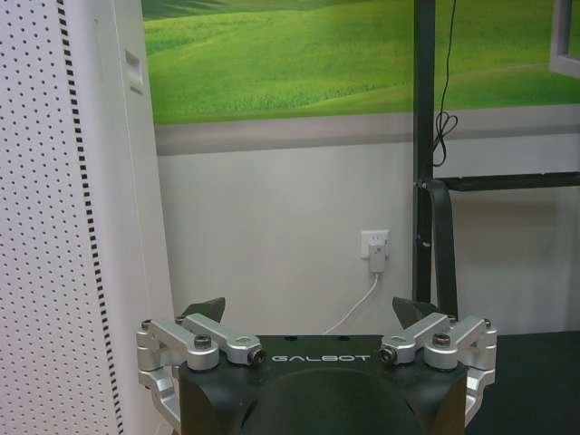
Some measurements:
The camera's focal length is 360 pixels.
Question: Need depth of pixel (407, 106) from the camera.
[a] 26.4cm
[b] 51.9cm
[c] 101.9cm
Answer: [c]

Question: Check whether the distance from the camera to pixel (322, 57) is below 43cm.
[a] No
[b] Yes
Answer: [a]

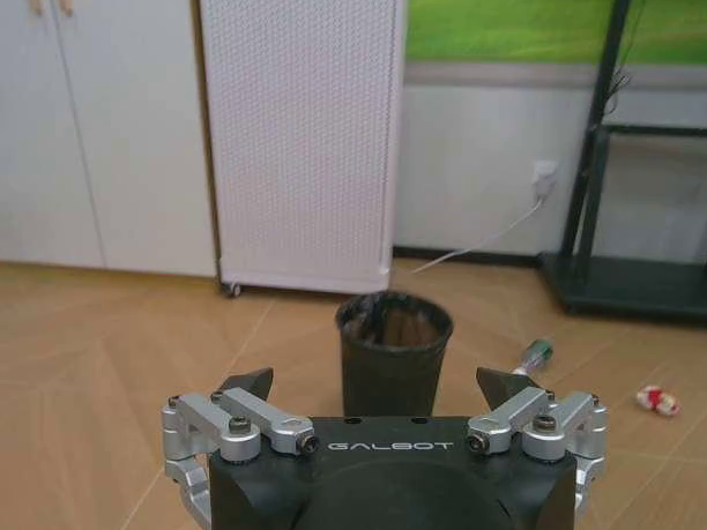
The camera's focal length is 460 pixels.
Question: Need depth of pixel (59, 135) from the camera.
[a] 139.7cm
[b] 243.3cm
[c] 80.2cm
[d] 423.7cm
Answer: [a]

Question: Check whether the distance from the camera to pixel (184, 142) is below 70cm.
[a] No
[b] Yes
Answer: [a]

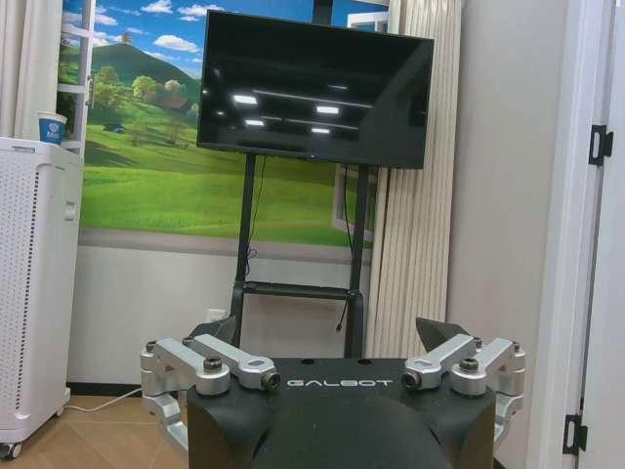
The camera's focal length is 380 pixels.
Question: Need depth of pixel (159, 237) from the camera.
[a] 26.8cm
[b] 176.7cm
[c] 50.3cm
[d] 94.3cm
Answer: [b]

Question: Check whether the distance from the camera to pixel (623, 255) is below 280cm.
[a] No
[b] Yes
Answer: [b]

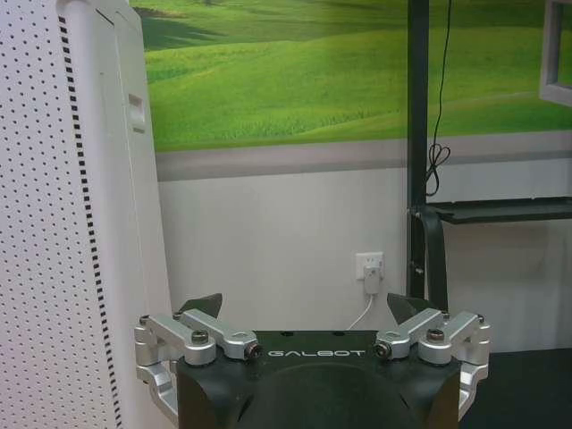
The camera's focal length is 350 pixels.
Question: Need depth of pixel (403, 204) from the camera.
[a] 107.1cm
[b] 223.6cm
Answer: [a]

Question: Check whether the distance from the camera to pixel (269, 217) is below 200cm.
[a] Yes
[b] No
Answer: [a]

